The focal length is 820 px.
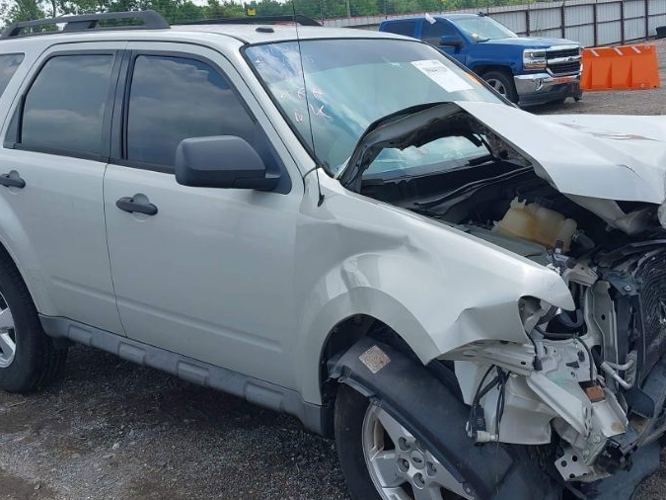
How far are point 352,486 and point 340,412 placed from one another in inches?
12.1

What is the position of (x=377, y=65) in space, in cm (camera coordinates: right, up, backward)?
(22, 92, -412)

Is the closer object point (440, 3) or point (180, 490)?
point (180, 490)

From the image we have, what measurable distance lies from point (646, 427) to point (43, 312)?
3.31 m

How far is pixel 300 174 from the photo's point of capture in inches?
133

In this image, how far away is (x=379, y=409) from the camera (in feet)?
10.1

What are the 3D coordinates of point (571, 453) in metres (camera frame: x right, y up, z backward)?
(0.81, -0.69, -2.76)

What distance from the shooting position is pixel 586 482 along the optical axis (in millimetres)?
2901

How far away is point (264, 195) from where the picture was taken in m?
3.46

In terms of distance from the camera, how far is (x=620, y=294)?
2.91m

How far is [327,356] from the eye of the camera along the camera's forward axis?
131 inches

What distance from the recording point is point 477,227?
3188 mm

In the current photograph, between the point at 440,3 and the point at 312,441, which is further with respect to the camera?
the point at 440,3

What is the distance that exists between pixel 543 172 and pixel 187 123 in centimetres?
175

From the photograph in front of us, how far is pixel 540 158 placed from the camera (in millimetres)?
2928

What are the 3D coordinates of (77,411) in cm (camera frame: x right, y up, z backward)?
(-150, -95, -485)

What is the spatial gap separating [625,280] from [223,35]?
7.16 feet

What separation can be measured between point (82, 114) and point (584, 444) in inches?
121

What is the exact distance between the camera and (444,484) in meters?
2.97

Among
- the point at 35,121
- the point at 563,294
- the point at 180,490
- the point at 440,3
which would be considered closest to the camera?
the point at 563,294

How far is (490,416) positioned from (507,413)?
0.06 m

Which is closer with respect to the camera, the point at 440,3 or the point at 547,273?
the point at 547,273

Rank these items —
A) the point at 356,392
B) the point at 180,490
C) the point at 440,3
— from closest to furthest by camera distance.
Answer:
1. the point at 356,392
2. the point at 180,490
3. the point at 440,3
